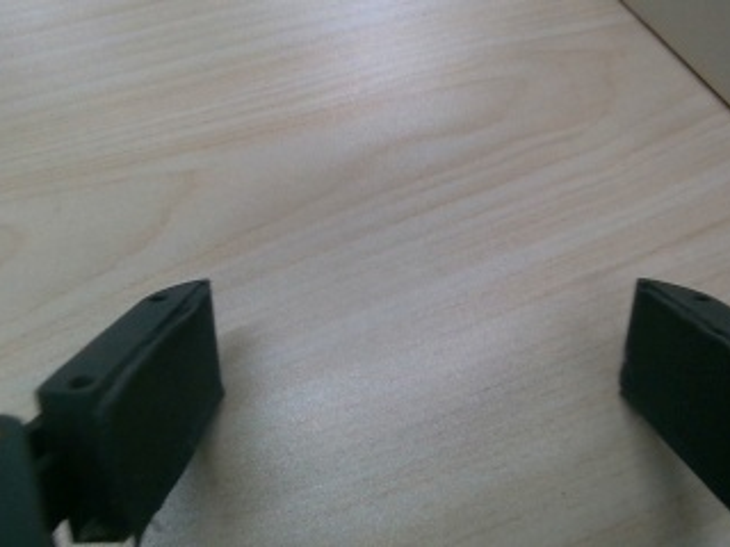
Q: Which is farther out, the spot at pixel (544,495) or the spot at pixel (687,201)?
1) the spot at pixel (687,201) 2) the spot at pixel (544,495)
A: 1) the spot at pixel (687,201)
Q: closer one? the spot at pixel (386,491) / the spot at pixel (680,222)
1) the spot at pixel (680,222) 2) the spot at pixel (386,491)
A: 2) the spot at pixel (386,491)
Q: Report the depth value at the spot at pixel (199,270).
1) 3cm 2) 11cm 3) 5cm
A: 2) 11cm
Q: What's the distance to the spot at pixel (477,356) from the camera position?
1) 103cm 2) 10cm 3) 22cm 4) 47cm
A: 2) 10cm
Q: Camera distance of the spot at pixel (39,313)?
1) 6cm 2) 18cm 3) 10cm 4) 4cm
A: 3) 10cm
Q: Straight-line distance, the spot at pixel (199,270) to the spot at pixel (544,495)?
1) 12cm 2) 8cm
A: 2) 8cm
